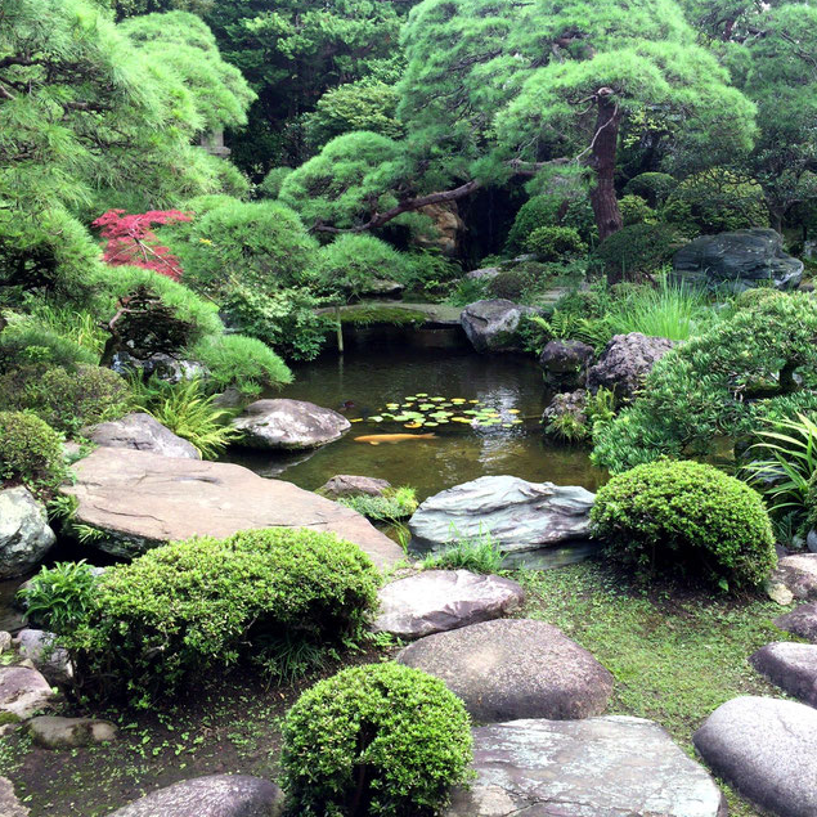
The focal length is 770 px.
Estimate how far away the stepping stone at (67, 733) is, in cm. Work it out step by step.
Endpoints: (27, 731), (117, 731)
Actual size ≈ 29.5 cm
Apparent size = 117 - 27 = 90 px
Depth = focal length * actual size / apparent size = 770 * 29.5 / 90 = 252.4 cm
